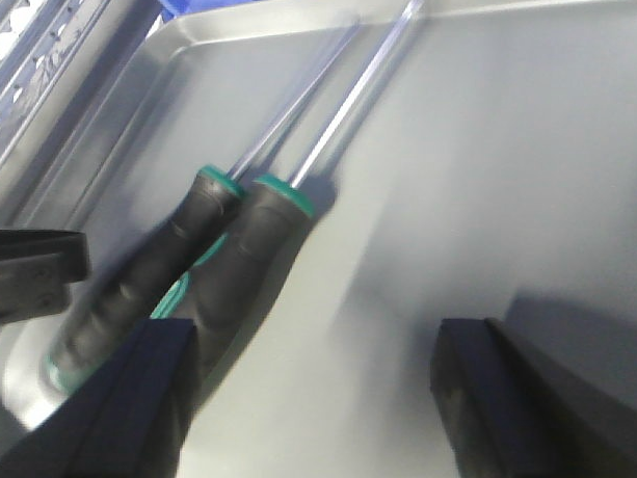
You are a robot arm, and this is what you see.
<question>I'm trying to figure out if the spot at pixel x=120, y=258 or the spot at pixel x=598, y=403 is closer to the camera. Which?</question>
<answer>The spot at pixel x=598, y=403.</answer>
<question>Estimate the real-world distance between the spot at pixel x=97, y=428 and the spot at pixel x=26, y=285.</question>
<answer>147 mm.</answer>
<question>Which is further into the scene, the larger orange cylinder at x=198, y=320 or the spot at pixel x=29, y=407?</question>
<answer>The camera can't see the larger orange cylinder from here.</answer>
